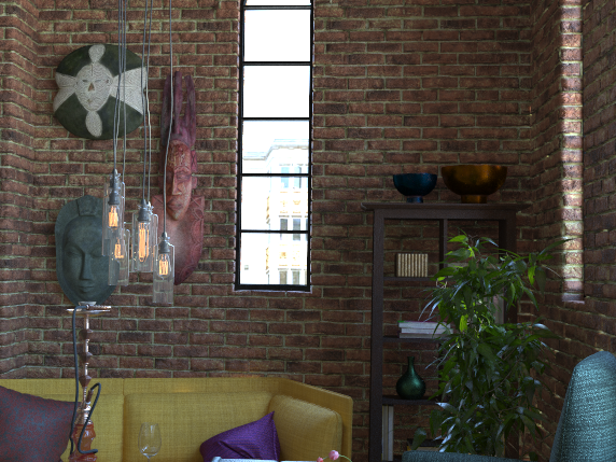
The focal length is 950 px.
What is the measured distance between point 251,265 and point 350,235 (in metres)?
0.58

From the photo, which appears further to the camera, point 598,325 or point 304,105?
point 304,105

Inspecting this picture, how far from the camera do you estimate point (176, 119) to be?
4.99 metres

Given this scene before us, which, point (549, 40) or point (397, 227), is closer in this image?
point (549, 40)

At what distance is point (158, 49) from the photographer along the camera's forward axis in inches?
202

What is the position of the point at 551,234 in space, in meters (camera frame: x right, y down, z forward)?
(1.14, 0.01, 4.52)

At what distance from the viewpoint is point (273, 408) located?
480 cm

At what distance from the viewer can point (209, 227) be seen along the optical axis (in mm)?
5093

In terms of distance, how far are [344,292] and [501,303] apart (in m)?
0.82

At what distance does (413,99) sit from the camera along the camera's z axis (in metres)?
5.08

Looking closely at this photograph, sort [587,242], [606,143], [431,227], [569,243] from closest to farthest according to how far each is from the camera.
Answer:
[606,143] → [587,242] → [569,243] → [431,227]

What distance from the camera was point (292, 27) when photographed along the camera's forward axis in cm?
525

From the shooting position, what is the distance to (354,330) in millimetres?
5045

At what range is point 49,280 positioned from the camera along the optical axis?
511cm

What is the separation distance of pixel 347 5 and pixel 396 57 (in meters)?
0.39

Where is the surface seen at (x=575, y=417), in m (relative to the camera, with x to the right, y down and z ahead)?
(0.75, 0.52, 2.72)

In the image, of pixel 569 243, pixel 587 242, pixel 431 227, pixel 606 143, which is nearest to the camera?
pixel 606 143

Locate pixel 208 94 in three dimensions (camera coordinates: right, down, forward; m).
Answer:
(-0.54, -0.74, 5.12)

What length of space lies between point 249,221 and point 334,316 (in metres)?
0.70

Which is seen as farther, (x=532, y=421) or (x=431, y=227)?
(x=431, y=227)

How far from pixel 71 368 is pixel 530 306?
2.46 metres

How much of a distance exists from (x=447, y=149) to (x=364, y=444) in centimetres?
161

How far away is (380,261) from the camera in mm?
4711
